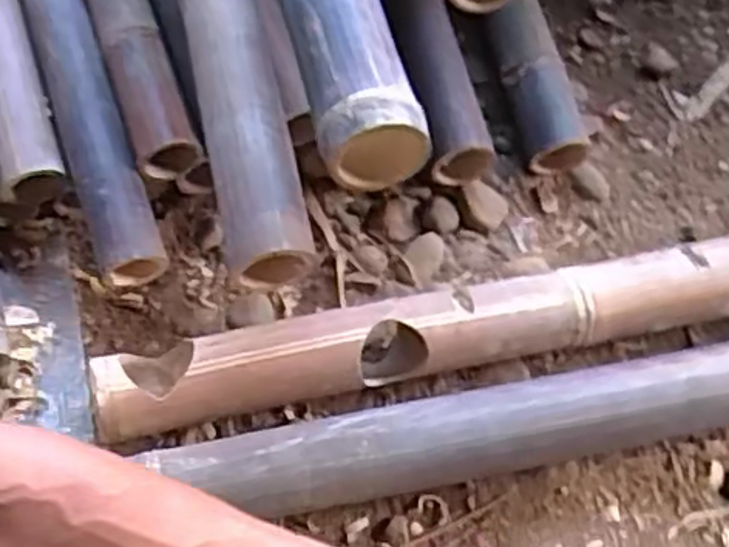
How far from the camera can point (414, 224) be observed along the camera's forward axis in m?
0.898

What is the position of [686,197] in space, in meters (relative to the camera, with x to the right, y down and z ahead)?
(0.335, -0.080, 0.987)

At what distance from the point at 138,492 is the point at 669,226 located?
0.754 meters

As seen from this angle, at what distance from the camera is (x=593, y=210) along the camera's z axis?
948 millimetres

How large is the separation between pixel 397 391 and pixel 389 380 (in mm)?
18

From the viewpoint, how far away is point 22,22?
2.681ft

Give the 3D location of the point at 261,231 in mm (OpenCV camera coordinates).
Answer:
(-67, -27, 562)

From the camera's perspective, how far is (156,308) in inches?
31.68

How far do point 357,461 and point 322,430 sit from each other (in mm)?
38

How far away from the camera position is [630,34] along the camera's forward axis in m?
1.075

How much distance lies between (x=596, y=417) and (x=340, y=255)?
0.274 m

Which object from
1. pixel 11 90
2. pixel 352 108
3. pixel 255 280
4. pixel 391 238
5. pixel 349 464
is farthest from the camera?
pixel 391 238

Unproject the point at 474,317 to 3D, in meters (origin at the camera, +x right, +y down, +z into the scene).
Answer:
(0.092, 0.038, 0.773)

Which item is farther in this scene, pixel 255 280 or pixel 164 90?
pixel 164 90

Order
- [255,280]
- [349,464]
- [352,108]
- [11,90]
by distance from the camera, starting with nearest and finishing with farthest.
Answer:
[352,108] < [255,280] < [349,464] < [11,90]

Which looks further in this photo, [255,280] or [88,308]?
[88,308]

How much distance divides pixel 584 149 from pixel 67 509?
0.746 meters

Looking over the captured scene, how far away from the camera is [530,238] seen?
918mm

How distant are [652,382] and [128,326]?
1.507 ft

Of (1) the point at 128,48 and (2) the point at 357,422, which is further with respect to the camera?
(1) the point at 128,48

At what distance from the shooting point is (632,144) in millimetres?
1000

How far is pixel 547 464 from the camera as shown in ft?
2.557

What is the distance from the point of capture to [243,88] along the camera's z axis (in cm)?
62.6
